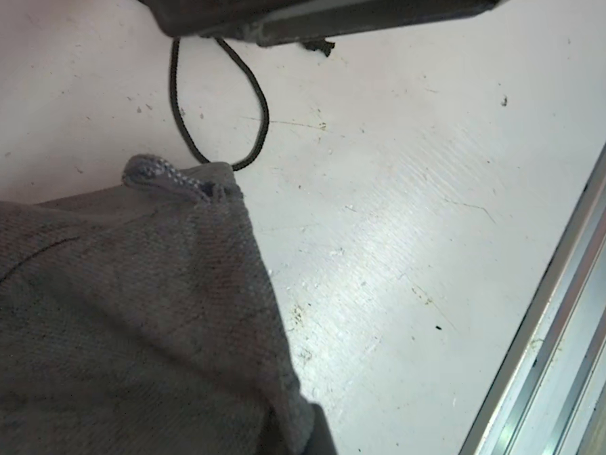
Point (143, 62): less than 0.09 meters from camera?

No

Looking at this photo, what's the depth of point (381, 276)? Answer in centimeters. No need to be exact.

About 25 centimeters

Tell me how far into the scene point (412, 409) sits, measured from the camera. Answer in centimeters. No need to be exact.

About 25 centimeters

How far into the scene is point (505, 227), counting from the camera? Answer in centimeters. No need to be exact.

About 28 centimeters

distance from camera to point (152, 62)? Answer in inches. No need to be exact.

About 8 inches

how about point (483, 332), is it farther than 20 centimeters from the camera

Yes

